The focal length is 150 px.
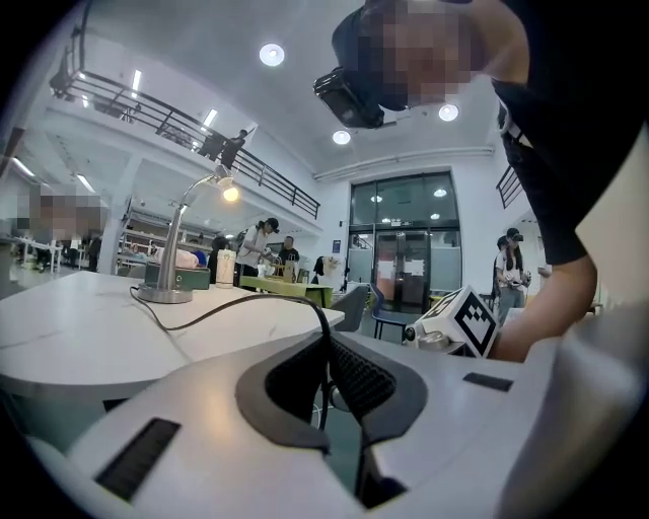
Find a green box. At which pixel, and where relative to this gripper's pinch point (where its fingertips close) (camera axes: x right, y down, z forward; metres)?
(198,277), offset (-0.479, 0.016, 0.372)

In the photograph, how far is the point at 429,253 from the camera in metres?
3.704

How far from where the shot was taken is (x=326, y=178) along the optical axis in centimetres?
529.8

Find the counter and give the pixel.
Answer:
(70, 335)

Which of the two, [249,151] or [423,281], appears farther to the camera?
[423,281]

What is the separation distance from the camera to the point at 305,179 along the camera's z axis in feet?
16.293

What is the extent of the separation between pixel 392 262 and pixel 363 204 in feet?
6.986

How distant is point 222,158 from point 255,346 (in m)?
4.096

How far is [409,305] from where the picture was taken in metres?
3.761

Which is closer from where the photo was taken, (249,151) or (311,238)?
(249,151)

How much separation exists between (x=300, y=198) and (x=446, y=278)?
15.813 feet

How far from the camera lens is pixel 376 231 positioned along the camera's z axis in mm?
4537

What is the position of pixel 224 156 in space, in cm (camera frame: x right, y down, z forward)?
(-224.4, -231.9, 274.2)

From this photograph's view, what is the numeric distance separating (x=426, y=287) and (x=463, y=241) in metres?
1.520

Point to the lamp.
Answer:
[171,243]

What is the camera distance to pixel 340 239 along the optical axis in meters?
4.804

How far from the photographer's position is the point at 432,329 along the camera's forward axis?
0.459 feet

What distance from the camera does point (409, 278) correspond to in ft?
12.744

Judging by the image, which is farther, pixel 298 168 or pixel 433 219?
pixel 298 168

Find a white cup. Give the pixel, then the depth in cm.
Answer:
(224,268), 62.0 cm

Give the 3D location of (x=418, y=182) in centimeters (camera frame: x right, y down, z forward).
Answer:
(291.9, -235.7, 404.7)
